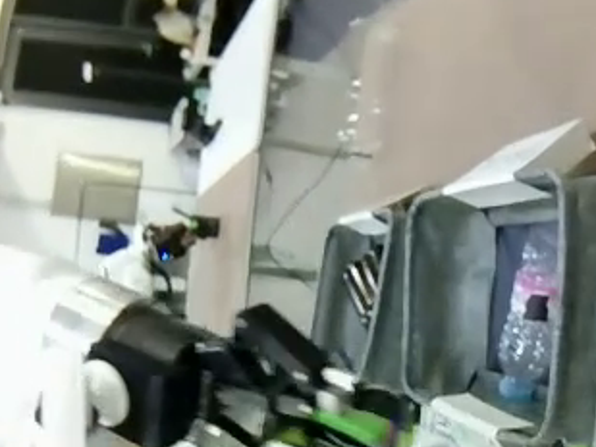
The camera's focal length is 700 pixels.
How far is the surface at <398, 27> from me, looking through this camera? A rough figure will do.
112 cm
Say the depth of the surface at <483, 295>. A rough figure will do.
76 cm
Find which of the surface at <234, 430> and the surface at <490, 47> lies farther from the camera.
the surface at <490, 47>
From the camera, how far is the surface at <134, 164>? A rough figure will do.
627 cm
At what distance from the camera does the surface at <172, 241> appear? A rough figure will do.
267 cm
